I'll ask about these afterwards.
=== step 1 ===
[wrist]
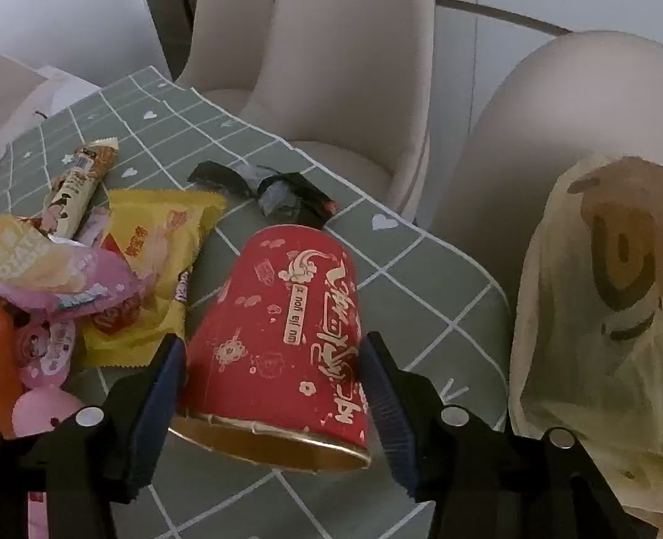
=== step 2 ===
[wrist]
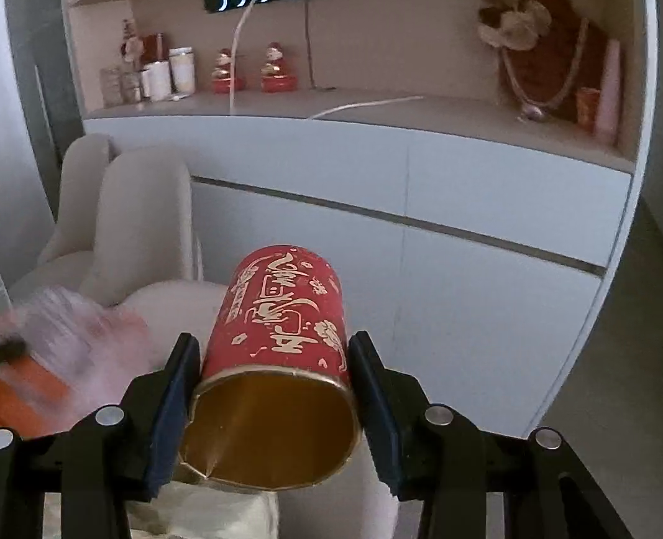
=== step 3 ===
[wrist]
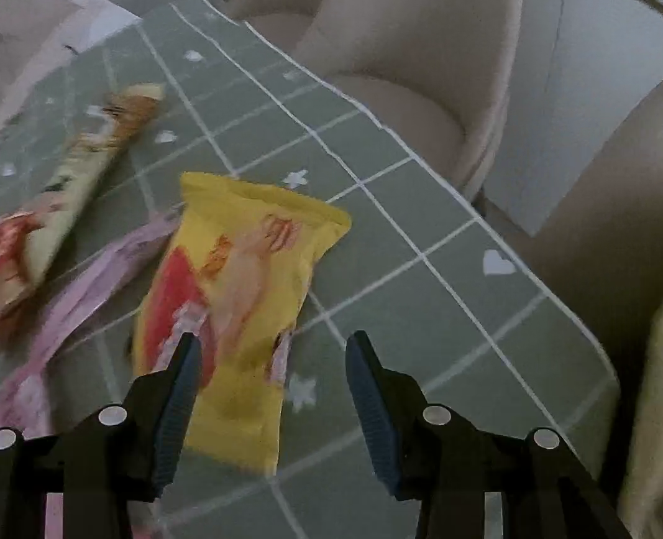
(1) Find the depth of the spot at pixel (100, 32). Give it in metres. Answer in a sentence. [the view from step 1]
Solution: The distance between the camera and the spot at pixel (100, 32) comes out to 1.391 meters.
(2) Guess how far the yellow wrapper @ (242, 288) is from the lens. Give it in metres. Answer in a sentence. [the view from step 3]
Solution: Looking through the camera, the yellow wrapper @ (242, 288) is about 0.153 meters away.
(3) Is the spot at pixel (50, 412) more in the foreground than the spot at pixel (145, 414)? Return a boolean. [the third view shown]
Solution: False
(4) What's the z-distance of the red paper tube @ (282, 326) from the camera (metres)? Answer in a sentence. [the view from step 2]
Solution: The range from the camera to the red paper tube @ (282, 326) is 0.101 meters.
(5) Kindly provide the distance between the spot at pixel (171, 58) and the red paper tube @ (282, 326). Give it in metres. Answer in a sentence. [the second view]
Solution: The 3D distance between the spot at pixel (171, 58) and the red paper tube @ (282, 326) comes to 1.330 meters.
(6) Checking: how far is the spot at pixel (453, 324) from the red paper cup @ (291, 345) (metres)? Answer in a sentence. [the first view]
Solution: A straight line from the spot at pixel (453, 324) to the red paper cup @ (291, 345) would be 0.094 meters long.
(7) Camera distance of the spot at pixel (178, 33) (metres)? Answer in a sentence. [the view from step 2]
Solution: The distance between the lens and the spot at pixel (178, 33) is 1.112 meters.
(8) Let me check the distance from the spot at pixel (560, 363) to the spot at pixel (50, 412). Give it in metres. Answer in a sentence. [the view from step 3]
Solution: Measured point to point, the spot at pixel (560, 363) and the spot at pixel (50, 412) are 0.231 meters apart.
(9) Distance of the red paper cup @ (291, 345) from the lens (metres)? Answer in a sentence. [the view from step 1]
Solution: In camera coordinates, the red paper cup @ (291, 345) has a depth of 0.108 meters.
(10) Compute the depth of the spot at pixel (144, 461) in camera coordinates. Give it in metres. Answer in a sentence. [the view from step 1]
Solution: From where the picture was taken, the spot at pixel (144, 461) is about 0.070 meters away.
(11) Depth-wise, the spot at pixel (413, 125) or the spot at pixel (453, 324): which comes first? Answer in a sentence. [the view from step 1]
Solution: Of the two, the spot at pixel (413, 125) and the spot at pixel (453, 324), the one nearest the camera is the spot at pixel (453, 324).
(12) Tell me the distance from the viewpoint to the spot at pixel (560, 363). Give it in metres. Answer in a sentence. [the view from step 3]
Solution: The distance from the camera to the spot at pixel (560, 363) is 0.133 meters.
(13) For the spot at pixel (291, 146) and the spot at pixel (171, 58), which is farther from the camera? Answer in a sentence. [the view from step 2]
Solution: Comparing the spot at pixel (171, 58) and the spot at pixel (291, 146), the more distant object is the spot at pixel (171, 58).
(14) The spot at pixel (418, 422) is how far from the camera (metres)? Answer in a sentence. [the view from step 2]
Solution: Relative to the camera, the spot at pixel (418, 422) sits at a depth of 0.074 meters.
